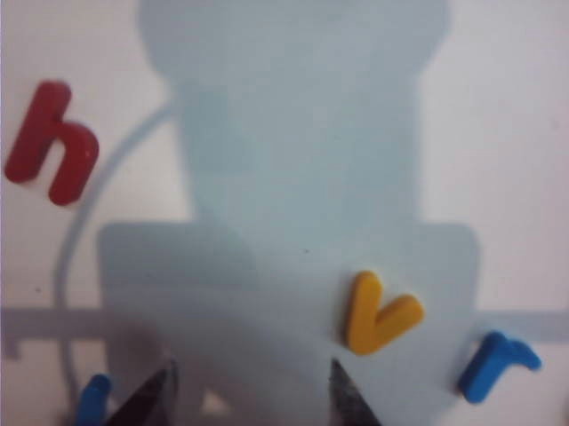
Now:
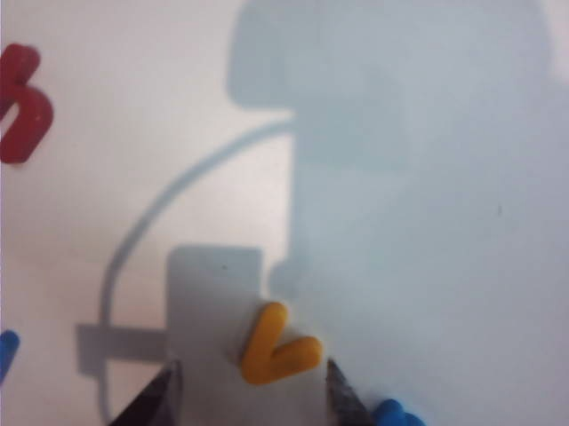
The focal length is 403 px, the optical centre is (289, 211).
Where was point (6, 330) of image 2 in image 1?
[97, 375]
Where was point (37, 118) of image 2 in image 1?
[87, 154]
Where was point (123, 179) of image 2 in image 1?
[186, 192]
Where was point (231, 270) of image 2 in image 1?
[314, 252]
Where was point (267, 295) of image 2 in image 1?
[353, 266]
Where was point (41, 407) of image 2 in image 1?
out of view
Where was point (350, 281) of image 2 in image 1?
[431, 232]
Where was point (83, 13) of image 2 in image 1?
[107, 34]
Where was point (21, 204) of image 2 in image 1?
[85, 243]
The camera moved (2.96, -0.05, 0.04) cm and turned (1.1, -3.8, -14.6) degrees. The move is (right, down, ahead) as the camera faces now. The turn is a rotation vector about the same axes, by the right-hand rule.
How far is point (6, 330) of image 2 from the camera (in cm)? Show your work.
Match in image 1: (97, 375)
Lens distortion: small
With the camera's turn undone = (97, 375) rotated by (-1.1, 3.8, 14.6) degrees = (93, 329)
Disparity in x = 93 - 6 = 87 px
Pixels from centre = 93 - 289 = -196 px
Depth = (focal length * move right - pixels from centre * move ahead) / disparity = (403 * 2.96 - (-196) * 0.04) / 87 = (1192.88 - (-7.84)) / 87 = 1200.72 / 87 = 13.8 cm
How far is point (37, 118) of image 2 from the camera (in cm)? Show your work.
Match in image 1: (87, 154)
Lens distortion: small
With the camera's turn undone = (87, 154) rotated by (-1.1, 3.8, 14.6) degrees = (139, 119)
Disparity in x = 139 - 37 = 102 px
Pixels from centre = 139 - 289 = -150 px
Depth = (focal length * move right - pixels from centre * move ahead) / disparity = (403 * 2.96 - (-150) * 0.04) / 102 = (1192.88 - (-6)) / 102 = 1198.88 / 102 = 11.8 cm
